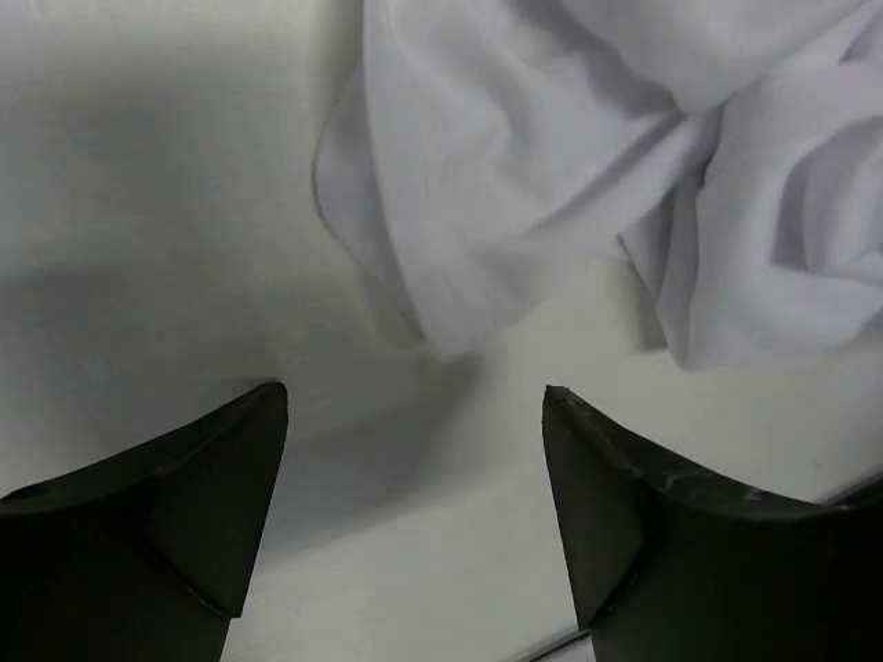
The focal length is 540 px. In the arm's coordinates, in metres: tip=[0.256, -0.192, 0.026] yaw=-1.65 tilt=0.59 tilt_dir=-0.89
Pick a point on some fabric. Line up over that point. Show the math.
Fabric: at (511, 137)
Going straight down, the gripper lands at: (390, 369)
Gap right in the image ~ 0.036 m
Gap up in the image ~ 0.065 m
Image right, in the arm's axes = (cos(yaw), sin(yaw)) = (cos(-1.65), sin(-1.65)) = (-0.079, -0.997)
Image up, in the arm's axes = (-sin(yaw), cos(yaw)) = (0.997, -0.079)
Move = gap right * image right + gap up * image up = 0.036 * (-0.079, -0.997) + 0.065 * (0.997, -0.079) = (0.062, -0.041) m
Target = tip + move = (0.256, -0.192) + (0.062, -0.041) = (0.318, -0.233) m
Distance to move = sqrt(0.062**2 + (-0.041)**2) = 0.074 m
Lined up already (within 0.02 m)? 0.074 >= 0.02, so no
